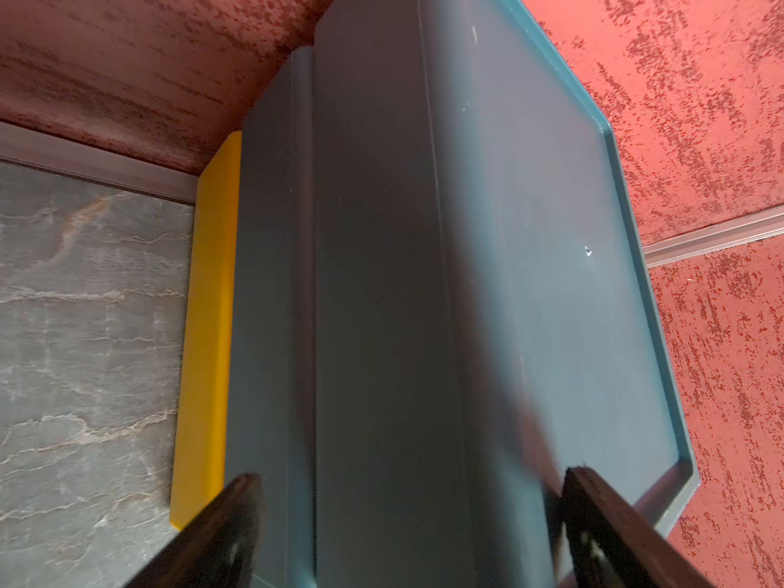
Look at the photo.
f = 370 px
In this image, the yellow strip at 209,313 sits on the gripper's left.
